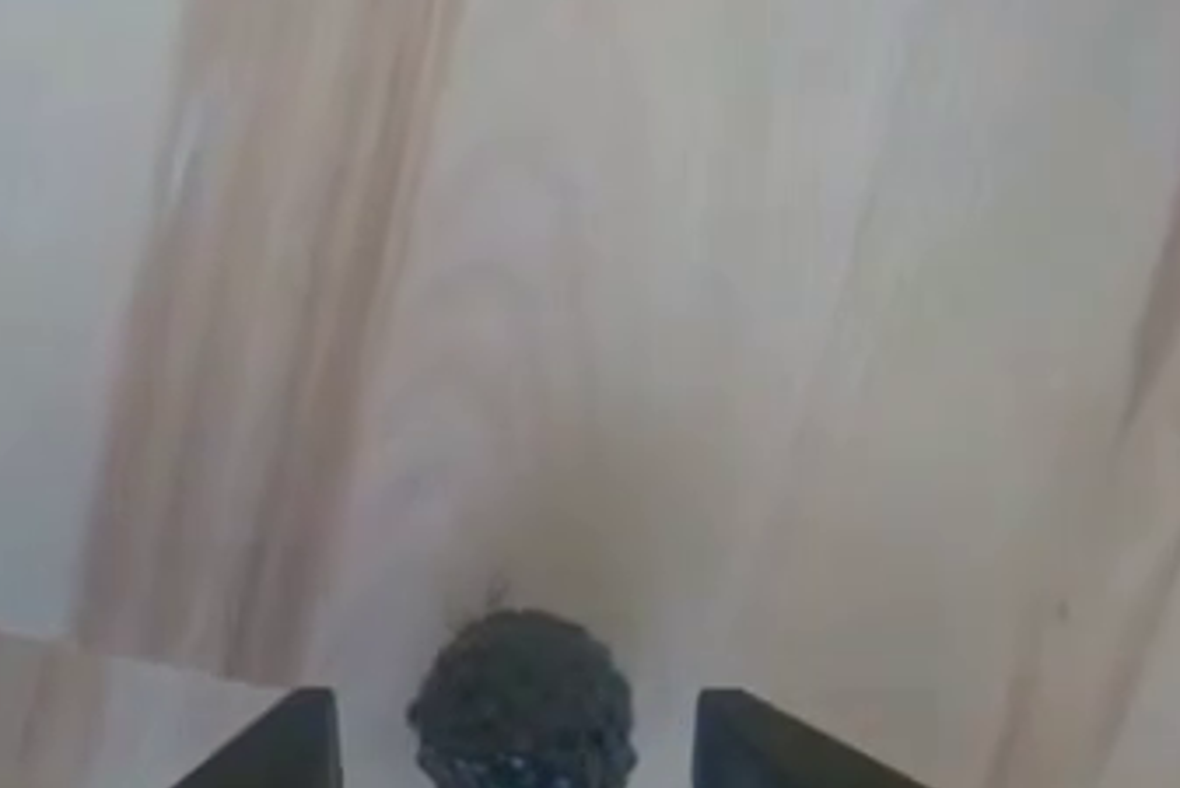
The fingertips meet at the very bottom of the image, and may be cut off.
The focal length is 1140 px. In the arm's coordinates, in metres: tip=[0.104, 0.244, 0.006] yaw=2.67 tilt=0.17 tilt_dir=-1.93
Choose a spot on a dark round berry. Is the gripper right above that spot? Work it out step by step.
Dark round berry: pixel (526, 730)
Going straight down, the gripper lands at: (541, 741)
Error right in the image ≈ -0.001 m
Error up in the image ≈ 0.000 m
Image right, in the arm's axes = (cos(yaw), sin(yaw)) = (cos(2.67), sin(2.67)) = (-0.891, 0.454)
Image up, in the arm's axes = (-sin(yaw), cos(yaw)) = (-0.454, -0.891)
Move = error right × image right + error up × image up = -0.001 × (-0.891, 0.454) + 0.000 × (-0.454, -0.891) = (0.001, 0.000) m
Goal = tip + move = (0.104, 0.244) + (0.001, 0.000) = (0.105, 0.244) m
Length of the move = √(0.001² + 0.000²) = 0.001 m
Lined up (within 0.02 m)? 0.001 < 0.02, so yes
